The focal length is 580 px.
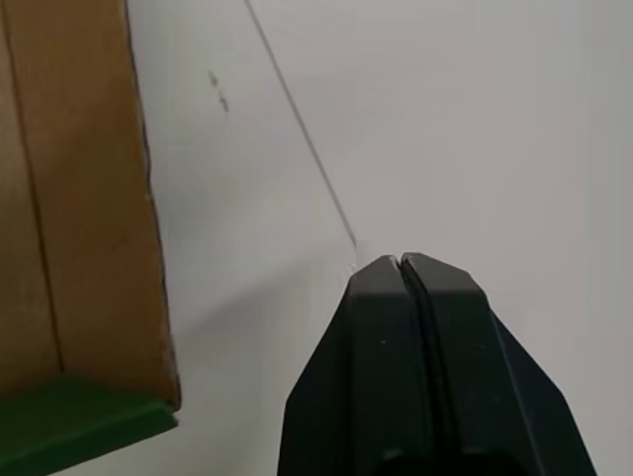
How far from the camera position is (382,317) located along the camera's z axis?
0.070m

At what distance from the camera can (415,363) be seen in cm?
6.5

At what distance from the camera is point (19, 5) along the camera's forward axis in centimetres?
12.8

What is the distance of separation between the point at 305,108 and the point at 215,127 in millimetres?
38

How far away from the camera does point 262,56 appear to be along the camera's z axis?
0.631 feet

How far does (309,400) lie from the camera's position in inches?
2.65

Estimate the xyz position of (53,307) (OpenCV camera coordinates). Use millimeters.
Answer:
(-55, 14, 125)

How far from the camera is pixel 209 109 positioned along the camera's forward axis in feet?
0.577

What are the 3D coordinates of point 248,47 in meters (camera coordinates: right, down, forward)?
(-0.022, -0.062, 0.189)

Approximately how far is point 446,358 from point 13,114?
0.113m

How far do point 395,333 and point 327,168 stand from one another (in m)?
0.139

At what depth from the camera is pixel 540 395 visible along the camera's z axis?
0.064m

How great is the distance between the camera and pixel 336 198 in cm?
20.3

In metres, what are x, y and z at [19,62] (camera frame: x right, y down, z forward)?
(-0.065, -0.039, 0.129)

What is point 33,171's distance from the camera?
12.7 centimetres
